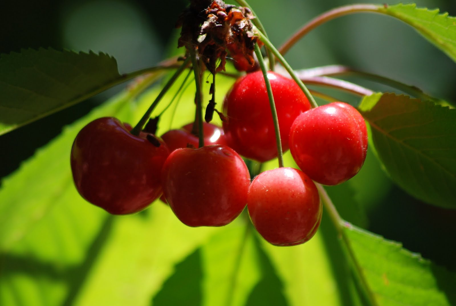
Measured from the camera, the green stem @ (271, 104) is 14.2 cm away.
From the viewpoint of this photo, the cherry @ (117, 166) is 14.3 cm away.
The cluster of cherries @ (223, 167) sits 13.9 cm from the camera.
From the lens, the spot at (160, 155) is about 14.7 cm away.
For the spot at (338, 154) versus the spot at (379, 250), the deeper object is the spot at (379, 250).
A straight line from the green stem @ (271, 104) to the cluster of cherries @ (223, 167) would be 1.6 cm long.
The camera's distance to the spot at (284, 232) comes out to 13.6 cm.
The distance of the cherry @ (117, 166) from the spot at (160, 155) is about 0.9 cm.
